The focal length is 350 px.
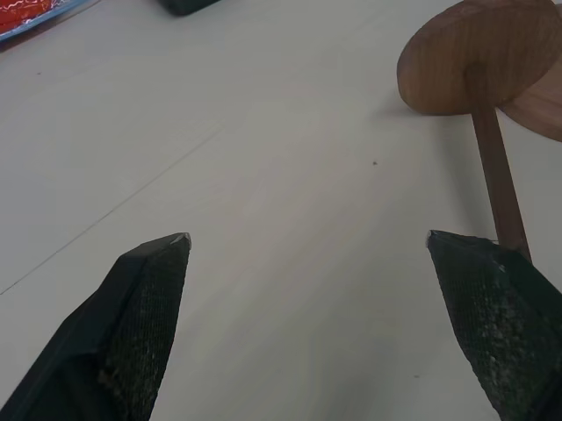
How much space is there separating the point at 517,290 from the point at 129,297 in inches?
2.88

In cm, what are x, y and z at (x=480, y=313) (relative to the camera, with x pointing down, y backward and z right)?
(2.3, -7.6, 4.4)

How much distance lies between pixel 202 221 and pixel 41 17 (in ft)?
1.299

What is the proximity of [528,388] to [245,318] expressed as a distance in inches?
5.38

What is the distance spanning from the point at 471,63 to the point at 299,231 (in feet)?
0.482

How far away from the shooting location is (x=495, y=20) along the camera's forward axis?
18.5 centimetres

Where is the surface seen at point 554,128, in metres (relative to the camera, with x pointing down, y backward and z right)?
(-0.053, -0.216, 0.173)

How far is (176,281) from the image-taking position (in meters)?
0.091

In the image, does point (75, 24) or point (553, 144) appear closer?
point (553, 144)

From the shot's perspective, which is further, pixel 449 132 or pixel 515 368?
pixel 449 132

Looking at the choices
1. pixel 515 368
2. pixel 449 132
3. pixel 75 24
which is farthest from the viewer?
pixel 75 24

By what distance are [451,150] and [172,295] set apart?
20.4 cm

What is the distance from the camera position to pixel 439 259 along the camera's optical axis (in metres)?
0.097

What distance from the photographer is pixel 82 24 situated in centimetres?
41.8

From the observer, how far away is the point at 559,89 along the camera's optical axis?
219 millimetres

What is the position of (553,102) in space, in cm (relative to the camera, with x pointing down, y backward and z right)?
(-7.1, -21.9, 17.5)

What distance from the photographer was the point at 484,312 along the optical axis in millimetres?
75

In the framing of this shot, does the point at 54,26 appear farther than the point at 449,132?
Yes

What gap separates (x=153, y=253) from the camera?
0.078 meters

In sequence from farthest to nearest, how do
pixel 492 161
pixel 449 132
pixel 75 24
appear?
pixel 75 24 → pixel 449 132 → pixel 492 161

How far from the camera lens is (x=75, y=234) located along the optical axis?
9.50 inches

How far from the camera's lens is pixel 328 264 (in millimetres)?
194

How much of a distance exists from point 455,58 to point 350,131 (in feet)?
0.256
